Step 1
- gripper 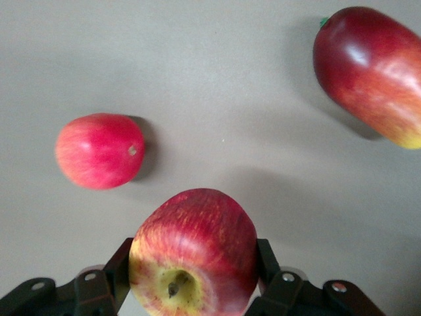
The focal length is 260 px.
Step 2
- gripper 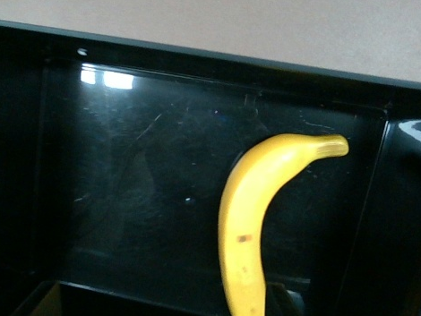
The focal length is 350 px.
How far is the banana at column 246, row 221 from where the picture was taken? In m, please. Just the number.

0.274

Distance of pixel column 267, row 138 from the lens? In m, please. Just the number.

0.303

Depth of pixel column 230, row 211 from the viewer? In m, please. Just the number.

0.274

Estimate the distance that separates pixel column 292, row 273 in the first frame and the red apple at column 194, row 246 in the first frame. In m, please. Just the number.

0.045

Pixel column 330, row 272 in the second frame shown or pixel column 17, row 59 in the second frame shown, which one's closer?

pixel column 17, row 59 in the second frame shown

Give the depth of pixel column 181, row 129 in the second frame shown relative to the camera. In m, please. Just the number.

0.307

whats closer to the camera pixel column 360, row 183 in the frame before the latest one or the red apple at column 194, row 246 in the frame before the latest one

red apple at column 194, row 246 in the frame before the latest one

